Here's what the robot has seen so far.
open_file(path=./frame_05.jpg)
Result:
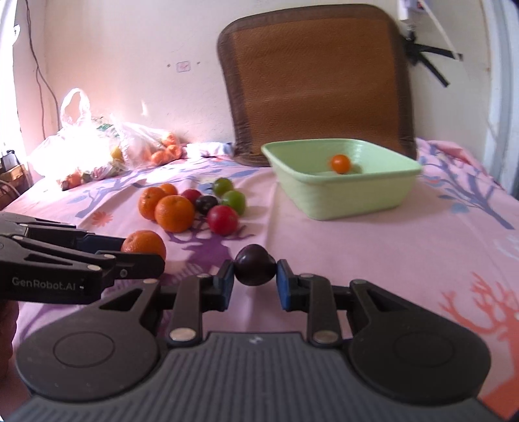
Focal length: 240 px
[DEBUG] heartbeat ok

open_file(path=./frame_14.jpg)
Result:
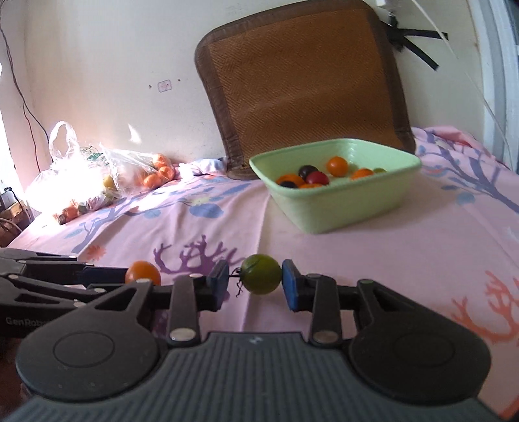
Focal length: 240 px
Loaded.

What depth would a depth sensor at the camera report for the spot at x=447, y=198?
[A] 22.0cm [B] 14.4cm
[A]

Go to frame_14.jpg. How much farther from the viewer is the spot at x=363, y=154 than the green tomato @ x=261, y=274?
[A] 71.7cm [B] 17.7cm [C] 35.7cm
[B]

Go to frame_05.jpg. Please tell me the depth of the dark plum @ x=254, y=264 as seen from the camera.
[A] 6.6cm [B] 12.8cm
[B]

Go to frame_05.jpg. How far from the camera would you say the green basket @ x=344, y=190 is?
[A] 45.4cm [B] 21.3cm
[B]

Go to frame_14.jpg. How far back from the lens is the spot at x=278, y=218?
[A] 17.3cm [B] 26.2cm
[B]

